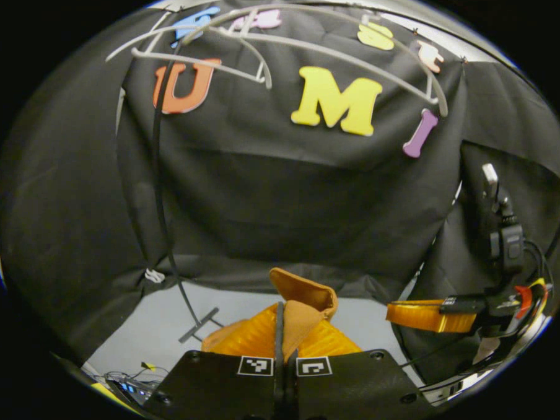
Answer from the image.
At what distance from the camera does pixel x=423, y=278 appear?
I'd estimate 94.3 cm.
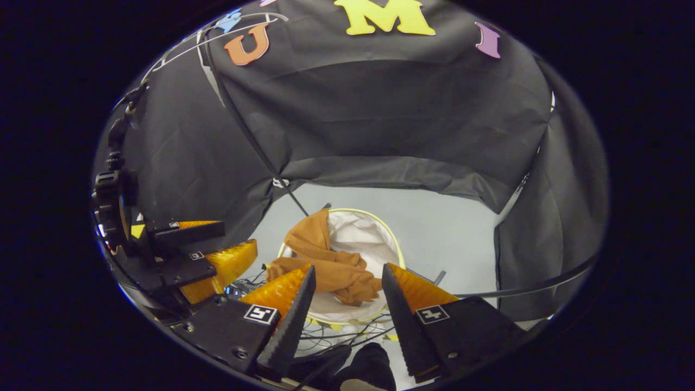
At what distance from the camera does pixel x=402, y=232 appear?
I'd estimate 91.0 cm.
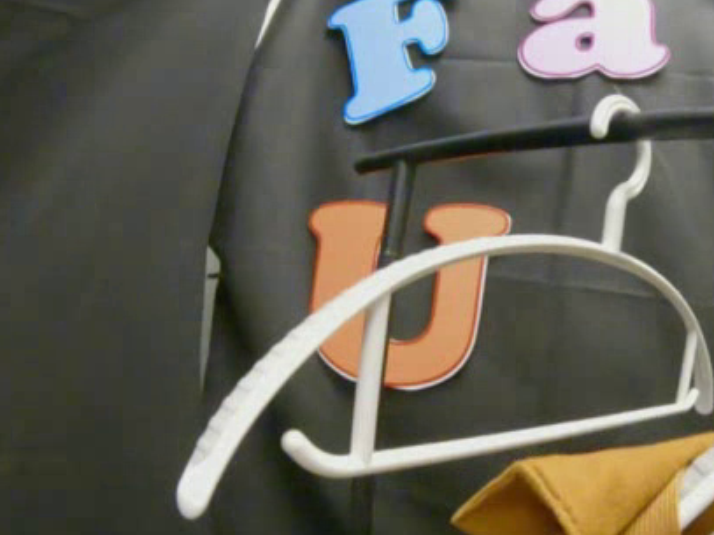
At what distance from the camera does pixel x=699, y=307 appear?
I'd estimate 57.4 cm.
